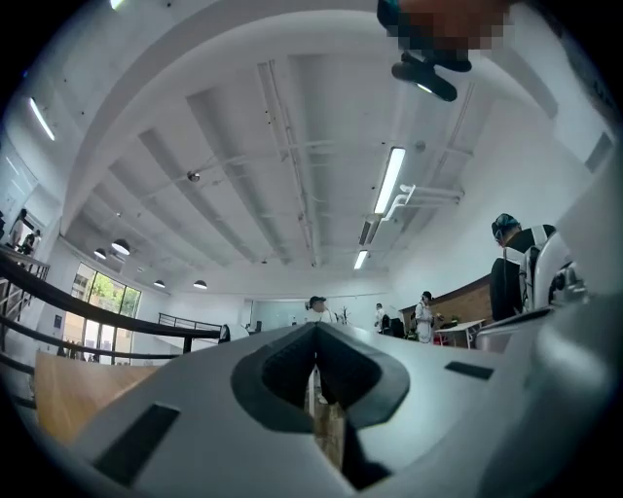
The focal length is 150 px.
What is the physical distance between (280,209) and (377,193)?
7.089ft

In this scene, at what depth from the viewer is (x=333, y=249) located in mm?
4663

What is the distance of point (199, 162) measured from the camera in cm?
220.9

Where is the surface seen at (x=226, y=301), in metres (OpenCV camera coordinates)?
(-3.403, 2.049, 5.268)

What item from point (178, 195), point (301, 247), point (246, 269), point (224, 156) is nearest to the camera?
point (224, 156)

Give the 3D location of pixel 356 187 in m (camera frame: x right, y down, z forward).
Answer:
(0.883, -1.219, 2.630)

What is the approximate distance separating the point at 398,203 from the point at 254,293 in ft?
18.072

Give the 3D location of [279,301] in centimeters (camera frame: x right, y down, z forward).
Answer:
(-121.1, 198.8, 549.5)

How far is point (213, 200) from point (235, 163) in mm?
1343

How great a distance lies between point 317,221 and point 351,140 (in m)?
1.985

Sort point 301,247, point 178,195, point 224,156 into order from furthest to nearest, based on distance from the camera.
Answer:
point 301,247
point 178,195
point 224,156

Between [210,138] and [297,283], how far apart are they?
196.37 inches

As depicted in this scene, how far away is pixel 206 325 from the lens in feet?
15.870

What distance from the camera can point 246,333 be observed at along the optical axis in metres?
1.431

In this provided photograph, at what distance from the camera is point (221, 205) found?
10.781 ft

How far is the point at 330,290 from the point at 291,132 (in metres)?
4.811

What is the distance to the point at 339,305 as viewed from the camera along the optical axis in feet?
16.236

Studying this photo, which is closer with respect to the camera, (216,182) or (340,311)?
(216,182)

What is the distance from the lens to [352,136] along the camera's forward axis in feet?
5.968

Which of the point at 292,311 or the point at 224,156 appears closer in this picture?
the point at 224,156

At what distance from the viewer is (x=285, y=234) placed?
4258 millimetres

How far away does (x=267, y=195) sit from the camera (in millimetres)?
2993

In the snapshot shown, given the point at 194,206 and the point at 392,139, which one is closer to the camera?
the point at 392,139
